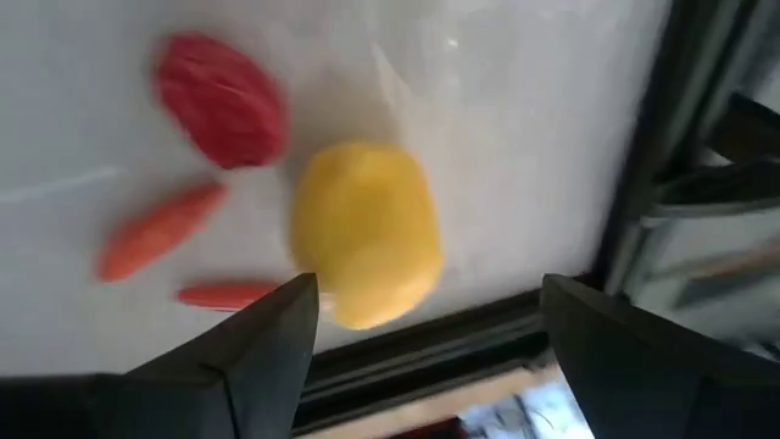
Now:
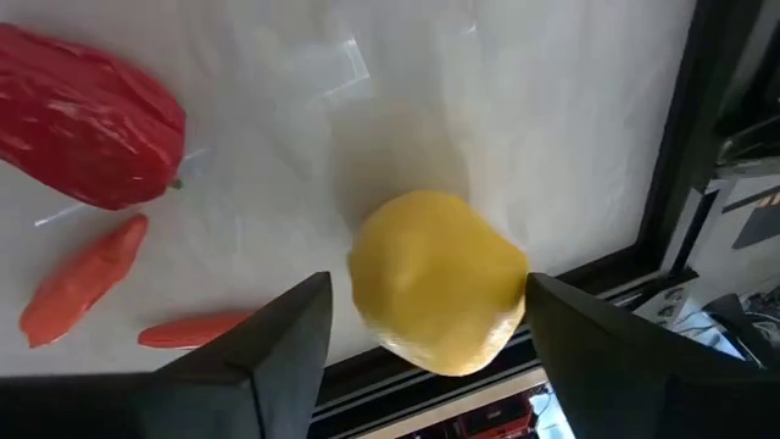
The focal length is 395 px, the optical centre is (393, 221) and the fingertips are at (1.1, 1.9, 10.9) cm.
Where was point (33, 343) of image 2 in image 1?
[102, 280]
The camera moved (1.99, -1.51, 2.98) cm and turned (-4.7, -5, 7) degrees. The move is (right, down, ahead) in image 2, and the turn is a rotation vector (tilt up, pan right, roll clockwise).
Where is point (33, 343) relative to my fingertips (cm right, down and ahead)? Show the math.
Match in image 1: (102, 280)
Lens distortion: small
With the camera's turn undone = (102, 280) rotated by (4.7, 5, -7) degrees = (162, 275)
Parallax in x = 162 - 33 = 129 px
Pixels from centre = 162 - 393 = -231 px
Depth = (focal length × move right - pixels from centre × move ahead) / parallax = (395 × 1.99 - (-231) × 2.98) / 129 = (786.05 - (-688.38)) / 129 = 1474.43 / 129 = 11.4 cm
Right of the camera = (x - centre x) × depth / focal length = (33 - 393) × 11.4 / 395 = -10.4 cm
Down from the camera = (y - centre y) × depth / focal length = (343 - 221) × 11.4 / 395 = 3.5 cm
From the fingertips = (right, down, depth) - fingertips = (-10.4, 3.5, 11.4) - (1.1, 1.9, 10.9) = (-11.5, 1.6, 0.5) cm
Between the fingers? no
